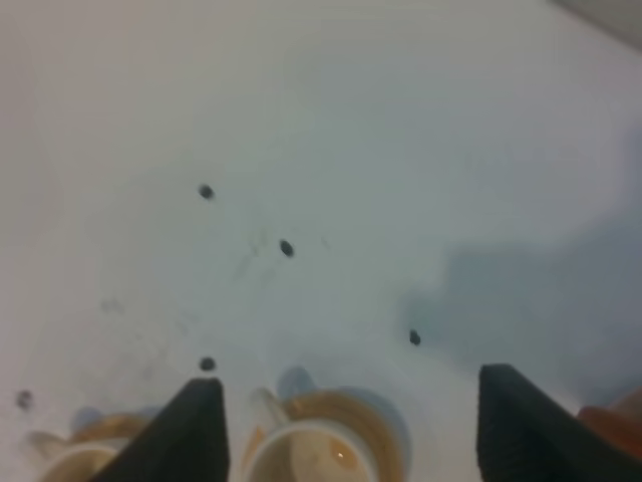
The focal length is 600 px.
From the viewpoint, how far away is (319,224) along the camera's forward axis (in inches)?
12.70

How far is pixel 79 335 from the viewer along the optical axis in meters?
0.32

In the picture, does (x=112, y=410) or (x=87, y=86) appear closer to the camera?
(x=112, y=410)

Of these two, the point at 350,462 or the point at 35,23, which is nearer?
the point at 350,462

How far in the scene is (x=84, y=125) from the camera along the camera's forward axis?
1.171ft

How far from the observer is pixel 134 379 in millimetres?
310

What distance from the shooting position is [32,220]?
0.34 meters

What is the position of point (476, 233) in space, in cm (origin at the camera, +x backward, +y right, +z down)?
(-31.0, 8.1, -0.6)

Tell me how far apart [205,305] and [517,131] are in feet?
0.62

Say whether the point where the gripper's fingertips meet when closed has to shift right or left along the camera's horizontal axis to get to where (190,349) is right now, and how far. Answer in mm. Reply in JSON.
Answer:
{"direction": "left", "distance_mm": 71}

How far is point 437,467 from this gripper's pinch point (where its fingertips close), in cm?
18.2

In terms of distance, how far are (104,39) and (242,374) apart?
222 mm

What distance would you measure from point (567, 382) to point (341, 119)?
178 mm

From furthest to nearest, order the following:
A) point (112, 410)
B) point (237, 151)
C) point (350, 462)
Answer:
1. point (237, 151)
2. point (350, 462)
3. point (112, 410)

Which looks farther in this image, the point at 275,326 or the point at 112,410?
the point at 275,326

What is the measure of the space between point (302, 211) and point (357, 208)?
0.098 feet

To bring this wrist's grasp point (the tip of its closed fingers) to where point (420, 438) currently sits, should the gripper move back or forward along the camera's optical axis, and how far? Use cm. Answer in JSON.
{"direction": "forward", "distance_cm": 16.5}

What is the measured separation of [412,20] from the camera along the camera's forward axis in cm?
35.3

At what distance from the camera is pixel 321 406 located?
29.0 centimetres

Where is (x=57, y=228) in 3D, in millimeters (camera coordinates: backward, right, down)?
(-340, -146, -10)

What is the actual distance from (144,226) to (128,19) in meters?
0.14

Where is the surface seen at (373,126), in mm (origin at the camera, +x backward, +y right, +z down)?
(-336, 30, -66)

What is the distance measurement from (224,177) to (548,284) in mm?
179

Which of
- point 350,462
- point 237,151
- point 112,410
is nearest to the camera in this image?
point 112,410

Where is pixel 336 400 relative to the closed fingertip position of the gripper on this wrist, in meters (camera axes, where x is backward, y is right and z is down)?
(-0.173, 0.004, 0.044)

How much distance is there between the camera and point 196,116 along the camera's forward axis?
35.1cm

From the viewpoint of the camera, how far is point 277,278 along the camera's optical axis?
31.6cm
